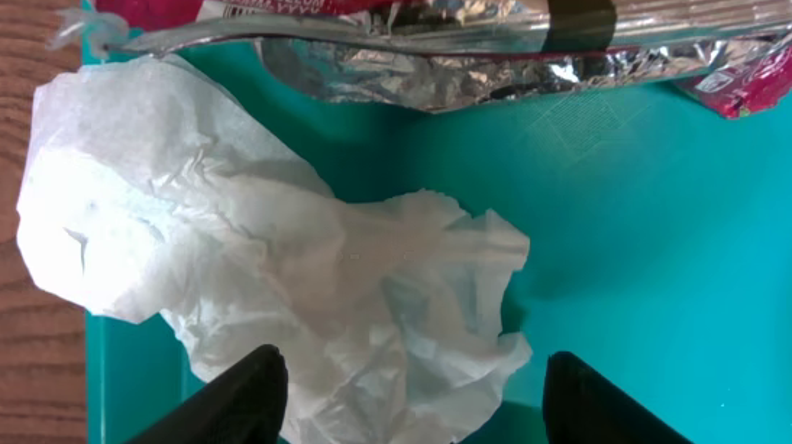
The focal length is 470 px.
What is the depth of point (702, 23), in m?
0.068
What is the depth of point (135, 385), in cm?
11.9
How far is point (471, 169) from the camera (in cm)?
11.1
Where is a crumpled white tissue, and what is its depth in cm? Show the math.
Pixel: (272, 276)
Opposite edges: (27, 153), (504, 385)
Size in the image = √((504 - 27)² + (385 - 153)²) = 530 px
Physical size ≈ 10.4 cm
Depth = focal length × physical size / size in the image = 470 × 10.4 / 530 = 9.2 cm
